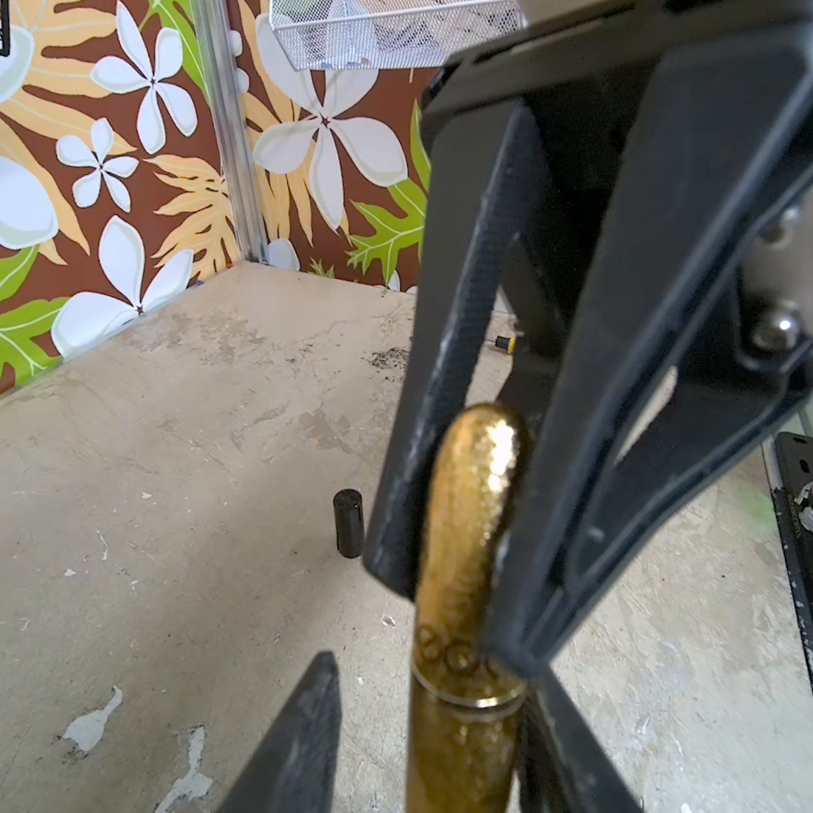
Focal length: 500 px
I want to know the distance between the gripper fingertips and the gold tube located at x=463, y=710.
2.3 cm
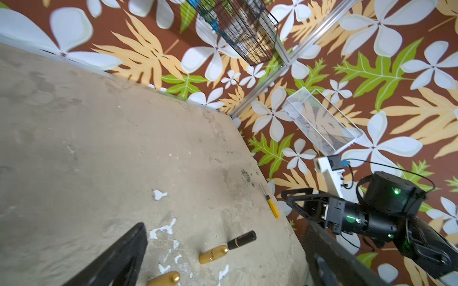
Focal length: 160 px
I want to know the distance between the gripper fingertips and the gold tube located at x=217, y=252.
26.0 cm
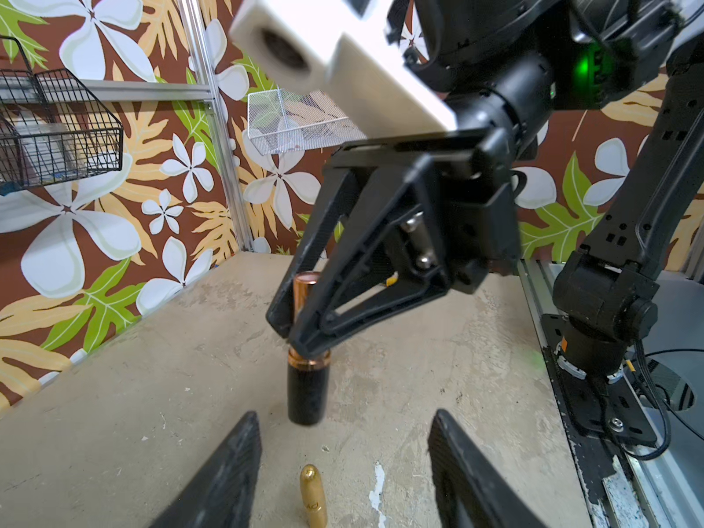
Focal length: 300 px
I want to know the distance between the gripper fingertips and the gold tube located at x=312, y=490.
20.0 cm
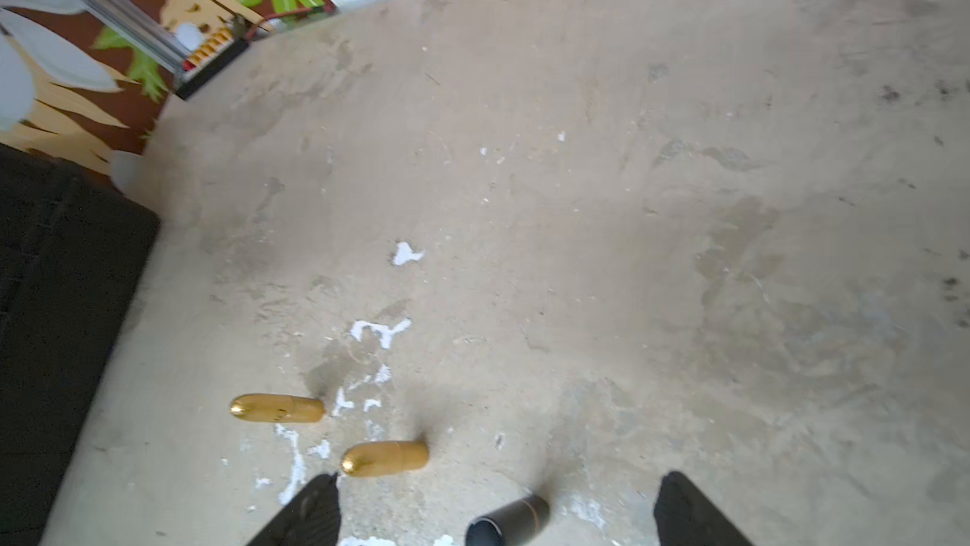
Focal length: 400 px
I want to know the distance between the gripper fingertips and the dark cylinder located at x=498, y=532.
10.4 cm
